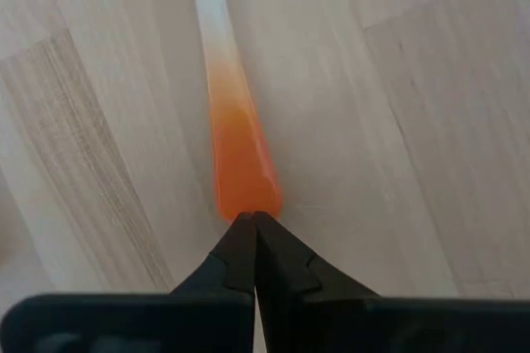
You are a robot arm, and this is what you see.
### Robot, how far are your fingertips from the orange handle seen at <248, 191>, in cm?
1.7

